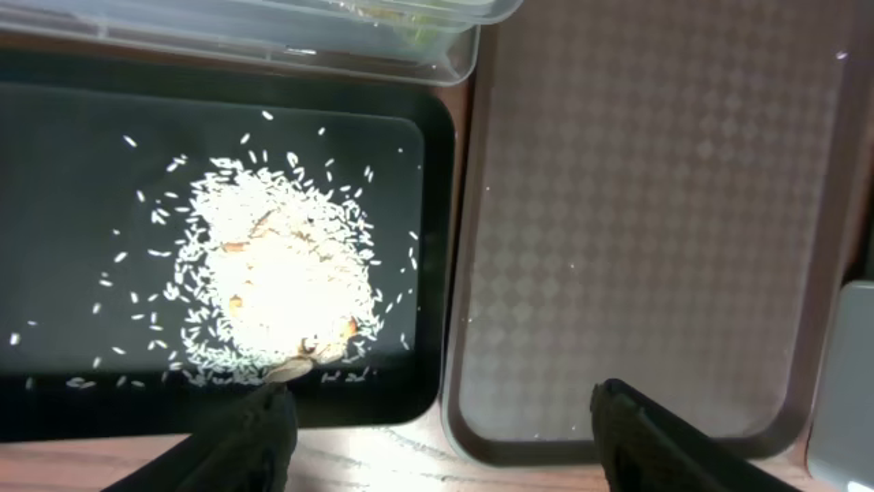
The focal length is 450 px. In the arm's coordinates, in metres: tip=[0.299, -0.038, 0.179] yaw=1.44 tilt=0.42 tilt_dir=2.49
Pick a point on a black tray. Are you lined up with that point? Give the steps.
Black tray: at (83, 101)
Spot straight below the gripper: (373, 273)
Error right in the picture ≈ -0.155 m
Error up in the picture ≈ 0.098 m
Picture right, in the arm's axes = (cos(yaw), sin(yaw)) = (cos(1.44), sin(1.44)) = (0.130, 0.991)
Picture up, in the arm's axes = (-sin(yaw), cos(yaw)) = (-0.991, 0.130)
Move = error right * picture right + error up * picture up = -0.155 * (0.130, 0.991) + 0.098 * (-0.991, 0.130) = (-0.117, -0.141) m
New position = tip + move = (0.299, -0.038) + (-0.117, -0.141) = (0.182, -0.179) m
Distance to move = sqrt((-0.117)^2 + (-0.141)^2) = 0.183 m
Lined up (within 0.02 m)? 0.183 >= 0.02, so no
